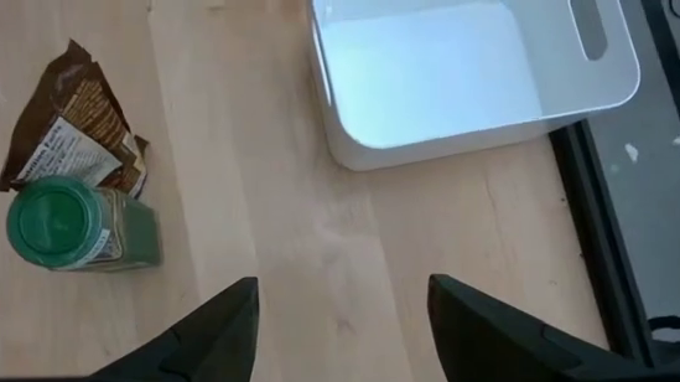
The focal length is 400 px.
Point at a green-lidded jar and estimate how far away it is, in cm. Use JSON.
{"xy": [79, 227], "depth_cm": 18.8}
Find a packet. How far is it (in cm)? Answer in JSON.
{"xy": [73, 142], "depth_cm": 21.4}
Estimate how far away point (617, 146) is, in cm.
124.5
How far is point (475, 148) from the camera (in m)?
0.30
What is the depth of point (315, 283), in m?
0.30
